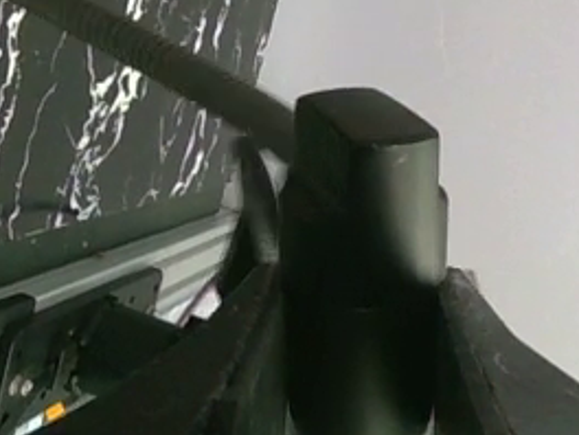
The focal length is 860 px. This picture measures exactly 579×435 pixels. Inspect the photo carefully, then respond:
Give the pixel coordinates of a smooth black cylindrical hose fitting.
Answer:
(360, 222)

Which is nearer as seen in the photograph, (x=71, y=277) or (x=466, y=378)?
(x=466, y=378)

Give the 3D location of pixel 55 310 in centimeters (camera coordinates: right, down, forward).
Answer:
(-14.2, 5.6, 54.3)

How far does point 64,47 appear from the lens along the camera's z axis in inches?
18.48

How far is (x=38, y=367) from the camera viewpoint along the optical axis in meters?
0.54

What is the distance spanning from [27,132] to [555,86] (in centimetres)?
48.9

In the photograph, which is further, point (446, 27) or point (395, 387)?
point (446, 27)

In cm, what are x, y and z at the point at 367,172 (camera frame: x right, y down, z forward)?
(1.1, -0.6, 11.5)

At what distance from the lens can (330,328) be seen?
0.411ft

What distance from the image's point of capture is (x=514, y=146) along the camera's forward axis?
77.9cm

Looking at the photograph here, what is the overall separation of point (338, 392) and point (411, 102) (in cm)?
69.2

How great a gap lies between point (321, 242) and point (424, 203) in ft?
0.05

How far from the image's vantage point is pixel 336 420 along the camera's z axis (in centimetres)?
13.1

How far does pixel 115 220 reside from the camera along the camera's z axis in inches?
23.76

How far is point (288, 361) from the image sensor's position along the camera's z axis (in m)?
0.13

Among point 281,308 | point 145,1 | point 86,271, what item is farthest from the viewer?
point 86,271

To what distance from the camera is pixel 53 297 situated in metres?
0.54

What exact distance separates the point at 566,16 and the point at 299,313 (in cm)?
69.9
